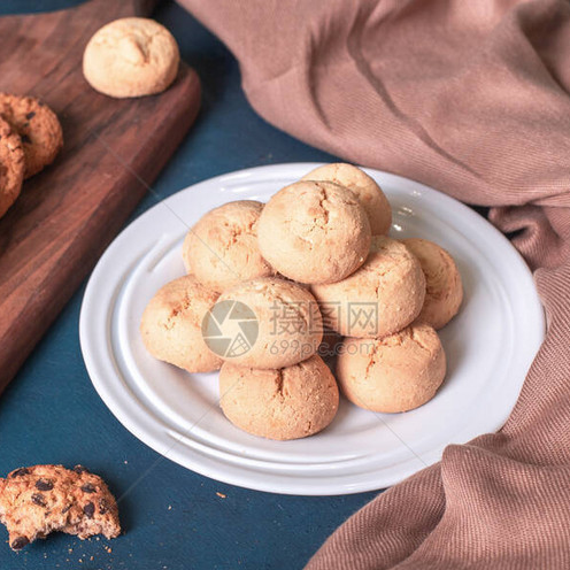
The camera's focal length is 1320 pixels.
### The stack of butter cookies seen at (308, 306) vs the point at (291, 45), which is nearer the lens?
The stack of butter cookies seen at (308, 306) is closest.

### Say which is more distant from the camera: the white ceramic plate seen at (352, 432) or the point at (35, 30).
The point at (35, 30) is further away.

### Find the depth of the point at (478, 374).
It's about 60.7cm away.

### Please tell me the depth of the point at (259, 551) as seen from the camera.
It's roughly 57.1cm from the lens.

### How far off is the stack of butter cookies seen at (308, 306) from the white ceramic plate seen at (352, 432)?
Best guess: 6.4cm.

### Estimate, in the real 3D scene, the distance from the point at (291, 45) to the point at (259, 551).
They're about 29.8cm apart.

